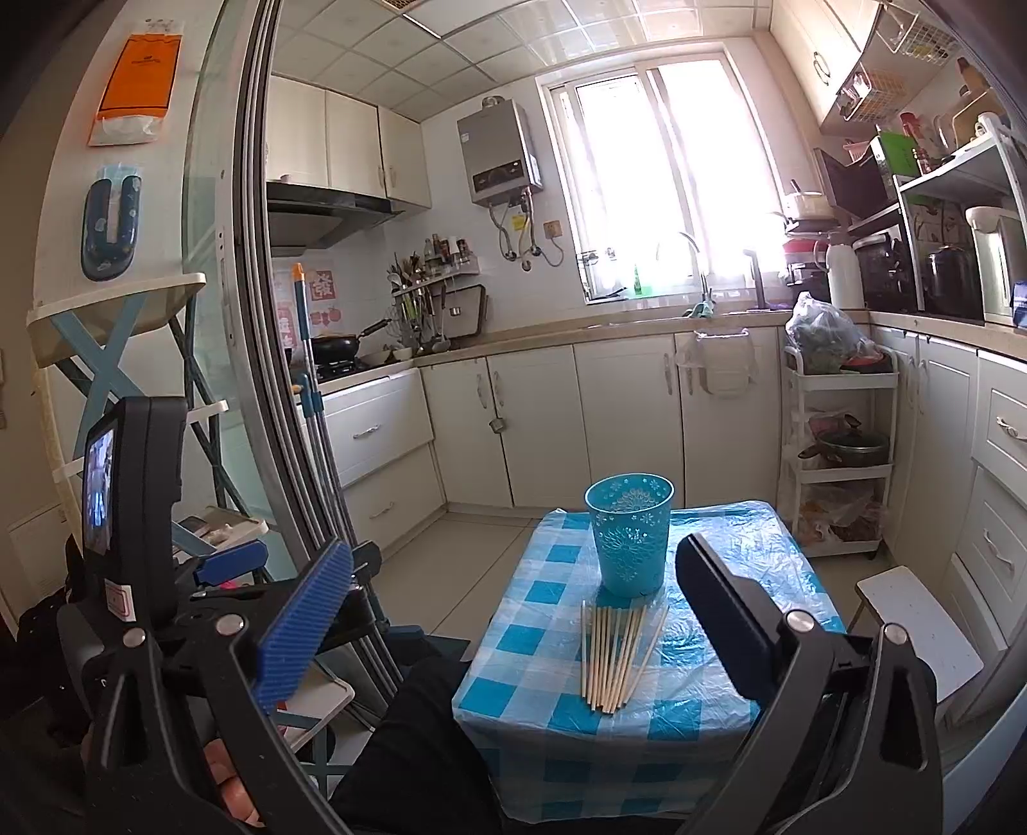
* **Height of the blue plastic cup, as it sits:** 6 inches
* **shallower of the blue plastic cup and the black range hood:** The blue plastic cup
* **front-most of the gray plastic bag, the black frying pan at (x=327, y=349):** The gray plastic bag
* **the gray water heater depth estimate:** 64 inches
